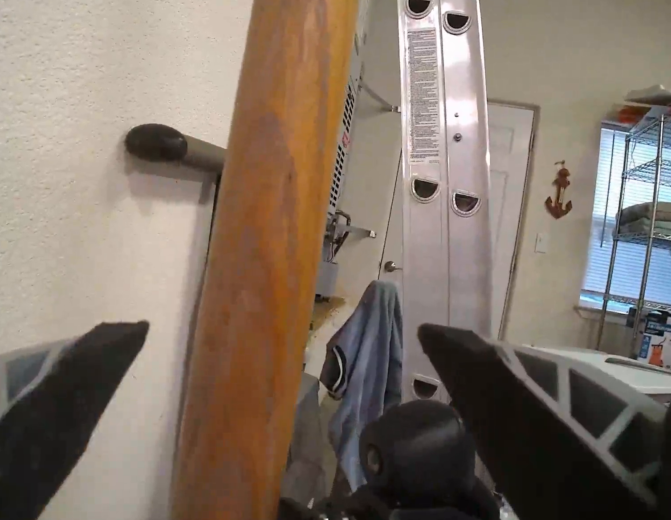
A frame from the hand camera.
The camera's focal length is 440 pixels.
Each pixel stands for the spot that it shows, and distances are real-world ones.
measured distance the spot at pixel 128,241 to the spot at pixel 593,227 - 287.6 centimeters
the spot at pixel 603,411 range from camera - 7.5 centimeters
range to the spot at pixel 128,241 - 41.7 centimeters
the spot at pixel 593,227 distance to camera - 265.5 centimeters
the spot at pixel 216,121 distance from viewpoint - 55.2 centimeters
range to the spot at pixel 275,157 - 11.0 centimeters
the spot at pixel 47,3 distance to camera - 24.9 centimeters
